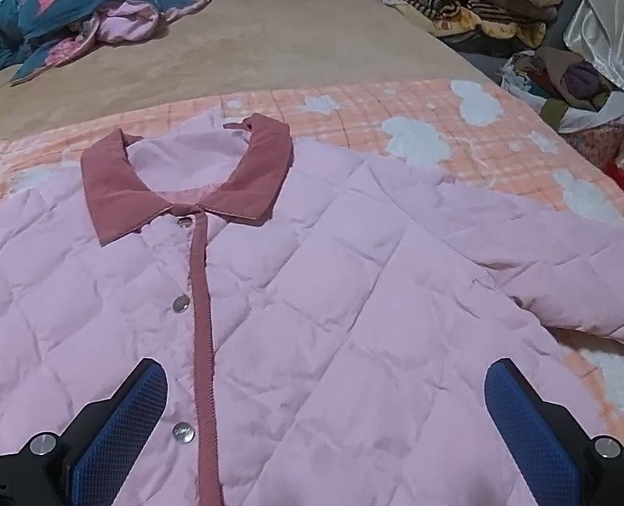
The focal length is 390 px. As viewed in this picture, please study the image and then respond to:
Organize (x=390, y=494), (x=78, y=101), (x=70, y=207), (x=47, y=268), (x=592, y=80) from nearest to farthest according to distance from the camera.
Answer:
1. (x=390, y=494)
2. (x=47, y=268)
3. (x=70, y=207)
4. (x=78, y=101)
5. (x=592, y=80)

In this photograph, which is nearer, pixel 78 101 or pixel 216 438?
pixel 216 438

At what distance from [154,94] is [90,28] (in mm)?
486

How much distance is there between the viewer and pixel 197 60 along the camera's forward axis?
71.0cm

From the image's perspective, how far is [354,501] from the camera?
0.607 ft

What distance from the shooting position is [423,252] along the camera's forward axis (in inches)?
12.33

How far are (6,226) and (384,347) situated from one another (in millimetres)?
397

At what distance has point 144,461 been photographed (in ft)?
0.643

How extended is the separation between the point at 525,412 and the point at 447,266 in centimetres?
22.7

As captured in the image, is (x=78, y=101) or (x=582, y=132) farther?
(x=582, y=132)

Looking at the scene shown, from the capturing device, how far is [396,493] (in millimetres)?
189

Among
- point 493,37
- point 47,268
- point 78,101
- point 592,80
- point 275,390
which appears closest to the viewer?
point 275,390

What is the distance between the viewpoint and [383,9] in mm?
1088

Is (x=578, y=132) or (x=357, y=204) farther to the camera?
(x=578, y=132)

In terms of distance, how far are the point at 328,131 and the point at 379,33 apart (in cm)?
55.6

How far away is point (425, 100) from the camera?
1.958 ft

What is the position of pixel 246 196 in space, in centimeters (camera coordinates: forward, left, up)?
(36.1, 6.1, 5.3)

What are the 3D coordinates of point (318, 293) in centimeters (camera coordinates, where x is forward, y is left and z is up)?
(29.3, -0.5, -3.0)

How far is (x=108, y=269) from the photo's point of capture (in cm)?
30.3

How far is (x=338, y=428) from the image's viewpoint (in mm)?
218

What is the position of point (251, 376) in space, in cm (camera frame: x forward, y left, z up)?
(24.3, 4.0, -8.1)

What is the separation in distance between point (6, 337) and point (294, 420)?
0.246m

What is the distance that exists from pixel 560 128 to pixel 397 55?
816 mm
